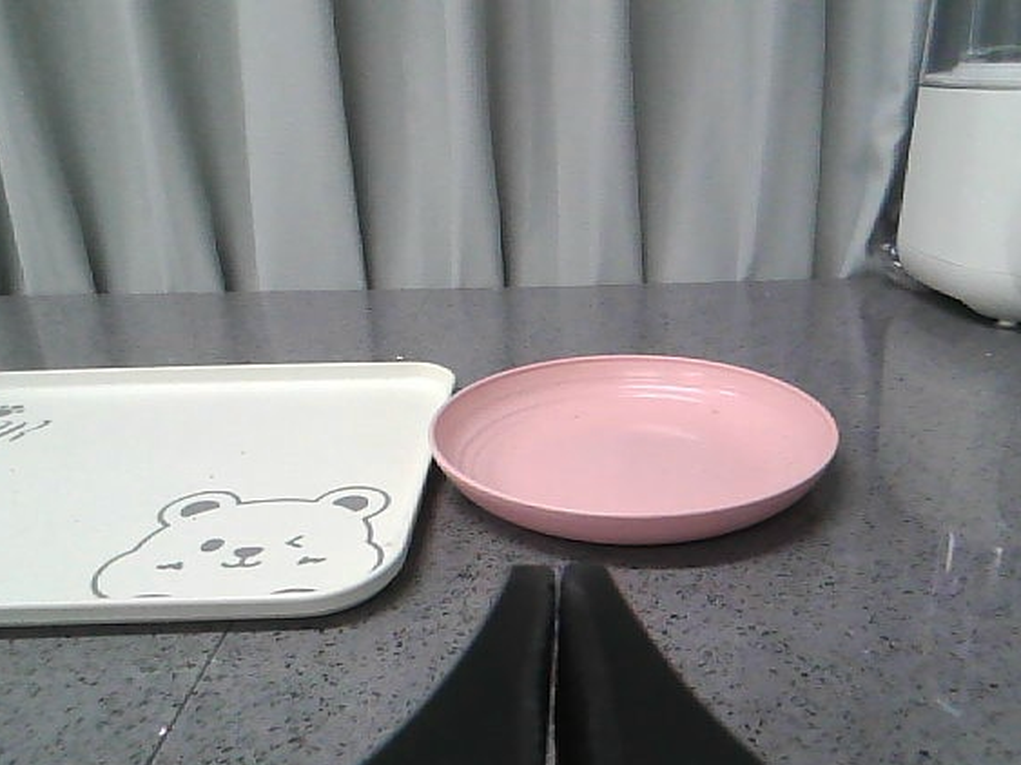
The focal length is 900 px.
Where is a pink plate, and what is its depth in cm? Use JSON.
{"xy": [583, 448], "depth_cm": 46.0}
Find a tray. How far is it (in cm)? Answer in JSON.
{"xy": [187, 490], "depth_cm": 43.2}
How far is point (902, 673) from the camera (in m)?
0.30
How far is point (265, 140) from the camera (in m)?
0.78
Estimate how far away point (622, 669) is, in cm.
8.9
